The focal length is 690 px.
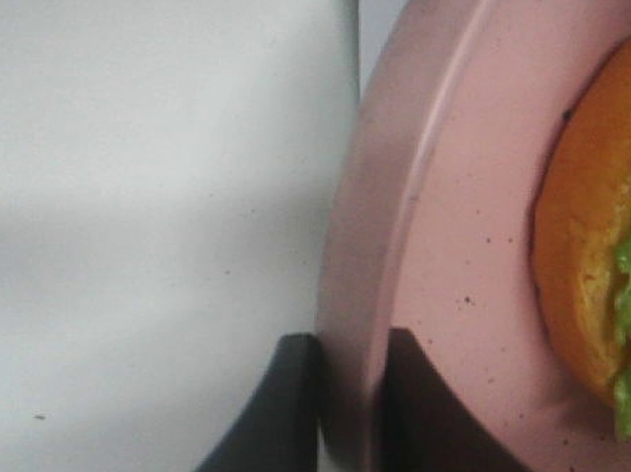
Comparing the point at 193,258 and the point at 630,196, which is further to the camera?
the point at 193,258

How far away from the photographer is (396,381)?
10.0 cm

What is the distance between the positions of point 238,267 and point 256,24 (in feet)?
0.235

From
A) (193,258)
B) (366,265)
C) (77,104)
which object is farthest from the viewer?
(193,258)

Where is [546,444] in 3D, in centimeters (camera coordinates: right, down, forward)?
(5.8, 5.2, 17.5)

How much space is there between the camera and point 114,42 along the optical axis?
180mm

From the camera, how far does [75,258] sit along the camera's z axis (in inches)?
7.27

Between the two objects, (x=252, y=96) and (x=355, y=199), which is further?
(x=252, y=96)

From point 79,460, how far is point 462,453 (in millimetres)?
144

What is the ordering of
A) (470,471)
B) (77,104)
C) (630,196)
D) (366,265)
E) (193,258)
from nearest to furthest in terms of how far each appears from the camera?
1. (470,471)
2. (366,265)
3. (630,196)
4. (77,104)
5. (193,258)

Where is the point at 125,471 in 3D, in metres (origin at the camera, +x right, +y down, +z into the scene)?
(-0.053, 0.066, 0.202)

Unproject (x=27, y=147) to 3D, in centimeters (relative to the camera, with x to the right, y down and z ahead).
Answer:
(-7.1, -2.2, 17.4)

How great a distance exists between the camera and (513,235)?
0.162m

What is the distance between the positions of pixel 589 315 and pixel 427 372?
0.071 meters

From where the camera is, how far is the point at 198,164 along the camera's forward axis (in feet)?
0.648

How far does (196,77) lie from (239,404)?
0.327 feet

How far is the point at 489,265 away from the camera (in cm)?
15.9

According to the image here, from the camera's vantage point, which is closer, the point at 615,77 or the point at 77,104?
the point at 615,77

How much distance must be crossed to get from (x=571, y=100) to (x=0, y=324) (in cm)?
14.9

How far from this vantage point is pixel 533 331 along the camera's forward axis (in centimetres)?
17.1

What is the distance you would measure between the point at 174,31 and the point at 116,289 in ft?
0.236

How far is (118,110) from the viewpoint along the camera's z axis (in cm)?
18.4

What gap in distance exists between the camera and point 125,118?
0.607 ft
